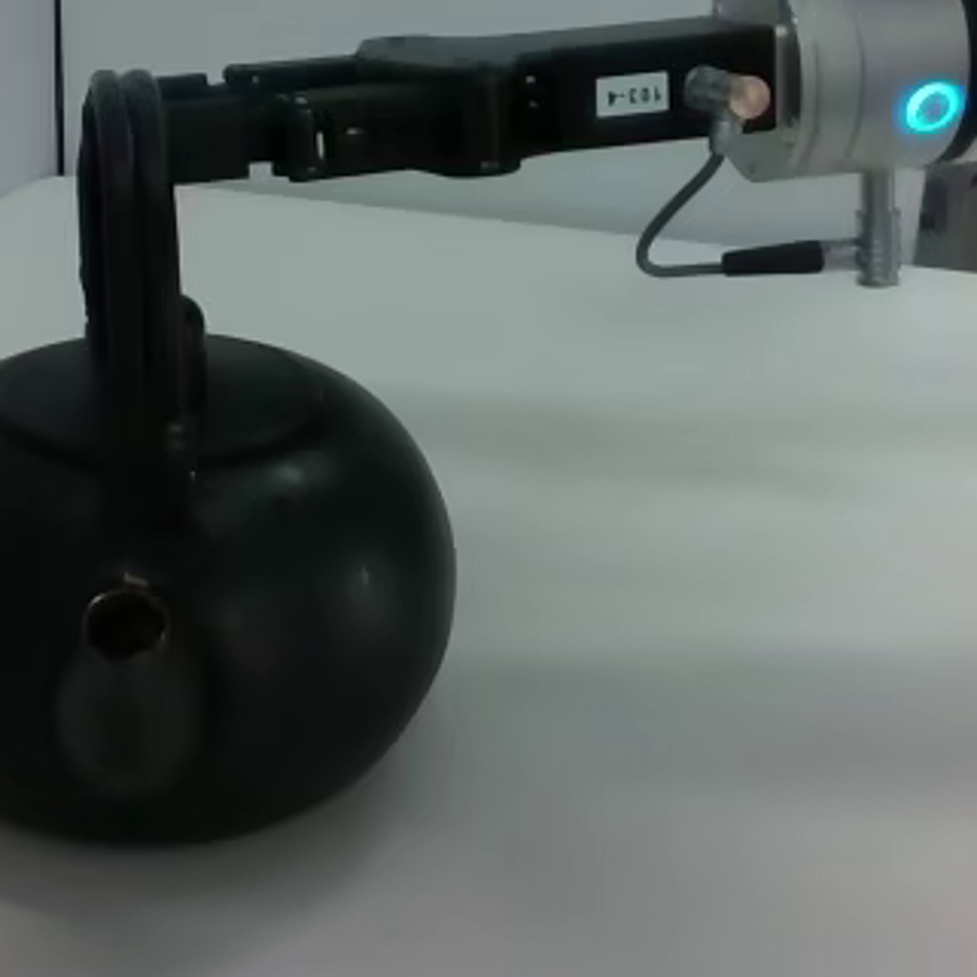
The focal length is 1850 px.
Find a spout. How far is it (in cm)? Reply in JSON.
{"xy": [129, 692], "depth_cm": 34.7}
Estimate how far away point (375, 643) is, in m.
0.369
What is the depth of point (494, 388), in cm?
64.7
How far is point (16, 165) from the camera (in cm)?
87.4
